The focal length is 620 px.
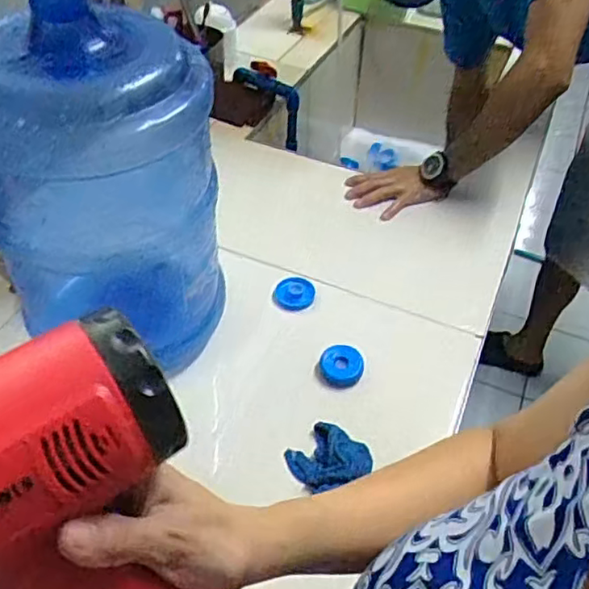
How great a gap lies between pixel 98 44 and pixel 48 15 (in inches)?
1.87

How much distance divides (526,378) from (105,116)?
68.34 inches

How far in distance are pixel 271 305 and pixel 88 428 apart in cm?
69.9

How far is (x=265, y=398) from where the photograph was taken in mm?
954

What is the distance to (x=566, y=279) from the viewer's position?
6.063 ft

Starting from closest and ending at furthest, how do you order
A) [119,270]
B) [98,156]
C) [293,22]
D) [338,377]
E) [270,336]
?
1. [98,156]
2. [119,270]
3. [338,377]
4. [270,336]
5. [293,22]

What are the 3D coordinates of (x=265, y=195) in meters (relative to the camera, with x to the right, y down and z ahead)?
(-0.056, -0.194, 1.212)

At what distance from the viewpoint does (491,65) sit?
58.60 inches

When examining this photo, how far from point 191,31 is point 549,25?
0.787 m

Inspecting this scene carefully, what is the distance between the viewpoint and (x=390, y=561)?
30.8 centimetres

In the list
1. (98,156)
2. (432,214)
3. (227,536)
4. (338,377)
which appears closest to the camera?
(227,536)

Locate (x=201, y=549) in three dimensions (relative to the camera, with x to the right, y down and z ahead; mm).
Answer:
(-41, 112, 272)

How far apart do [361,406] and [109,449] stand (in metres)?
0.783

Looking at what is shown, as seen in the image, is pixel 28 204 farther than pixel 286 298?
No

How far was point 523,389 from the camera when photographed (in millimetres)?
1955

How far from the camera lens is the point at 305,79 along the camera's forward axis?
1591mm

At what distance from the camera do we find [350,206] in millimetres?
1112

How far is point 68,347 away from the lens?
9.39 inches

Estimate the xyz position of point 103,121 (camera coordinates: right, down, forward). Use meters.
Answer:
(-0.168, -0.153, 0.546)

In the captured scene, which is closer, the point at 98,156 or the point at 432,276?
the point at 98,156

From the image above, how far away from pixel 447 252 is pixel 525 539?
0.972 m

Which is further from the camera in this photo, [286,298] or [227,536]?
[286,298]

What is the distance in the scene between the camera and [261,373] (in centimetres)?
93.9
